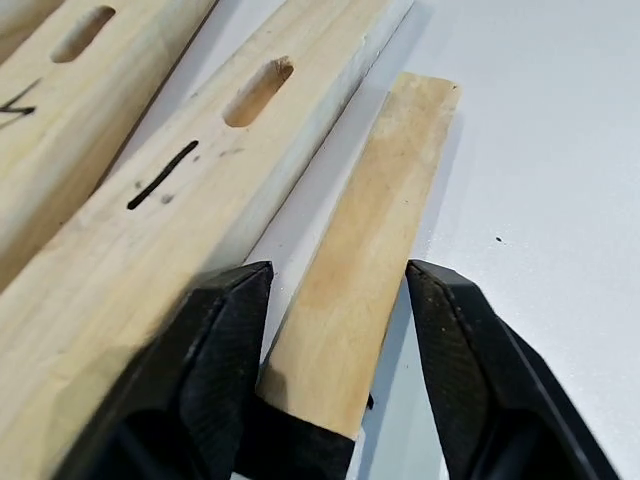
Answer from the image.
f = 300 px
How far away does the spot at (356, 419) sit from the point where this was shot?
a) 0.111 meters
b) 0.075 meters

b) 0.075 meters

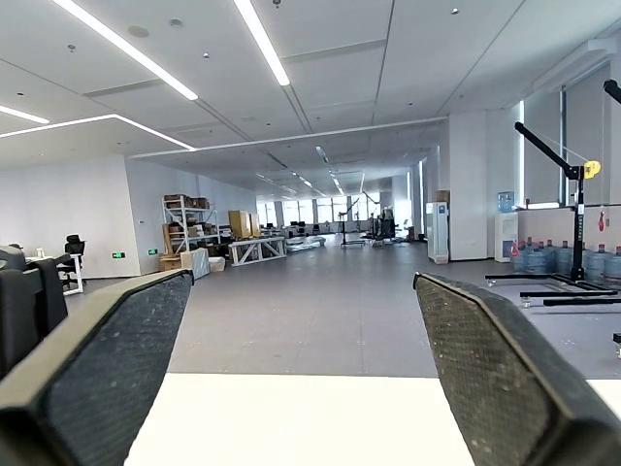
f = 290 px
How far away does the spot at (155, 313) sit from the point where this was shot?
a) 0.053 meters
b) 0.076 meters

b) 0.076 meters

